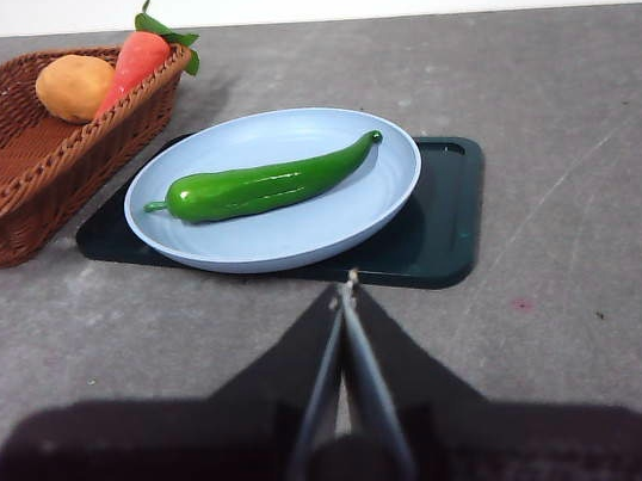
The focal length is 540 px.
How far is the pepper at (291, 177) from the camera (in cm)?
36.7
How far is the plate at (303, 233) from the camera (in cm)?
33.7
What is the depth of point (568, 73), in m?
0.514
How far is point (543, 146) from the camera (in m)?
0.411
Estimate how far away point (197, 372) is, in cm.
27.1
